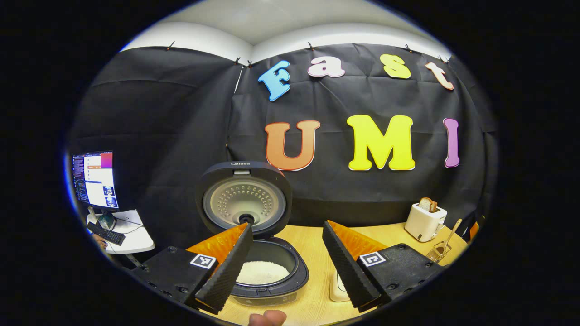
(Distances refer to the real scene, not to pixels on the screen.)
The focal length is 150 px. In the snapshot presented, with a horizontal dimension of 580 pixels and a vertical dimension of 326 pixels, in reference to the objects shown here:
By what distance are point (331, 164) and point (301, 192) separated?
0.751 feet

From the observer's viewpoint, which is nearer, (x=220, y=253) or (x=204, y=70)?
(x=220, y=253)

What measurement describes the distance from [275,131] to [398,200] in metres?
0.804

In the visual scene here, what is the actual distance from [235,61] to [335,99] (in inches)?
37.50

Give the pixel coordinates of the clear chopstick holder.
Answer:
(436, 252)

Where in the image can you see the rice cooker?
(272,290)

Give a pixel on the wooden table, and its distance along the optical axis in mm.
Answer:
(312,244), 530 mm

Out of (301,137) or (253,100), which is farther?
(253,100)

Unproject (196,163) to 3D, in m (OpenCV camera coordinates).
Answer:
(-0.571, -0.006, 0.763)

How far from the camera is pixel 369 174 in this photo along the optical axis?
23.66 inches

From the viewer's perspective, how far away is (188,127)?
2.285 feet

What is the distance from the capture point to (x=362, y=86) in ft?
1.931

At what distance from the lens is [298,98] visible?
2.536ft

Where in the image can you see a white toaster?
(423, 222)

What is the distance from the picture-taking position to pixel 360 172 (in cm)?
62.1

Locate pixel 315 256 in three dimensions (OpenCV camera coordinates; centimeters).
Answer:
(10.0, 40.1, 43.6)

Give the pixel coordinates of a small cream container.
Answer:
[337,287]

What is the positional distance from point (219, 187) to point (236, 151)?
2.190 ft

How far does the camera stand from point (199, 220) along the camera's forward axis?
75.6 centimetres

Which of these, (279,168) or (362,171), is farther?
(279,168)

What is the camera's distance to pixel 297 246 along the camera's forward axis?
1.704ft

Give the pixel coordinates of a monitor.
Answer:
(95,179)

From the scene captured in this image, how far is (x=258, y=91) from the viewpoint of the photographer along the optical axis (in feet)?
2.951
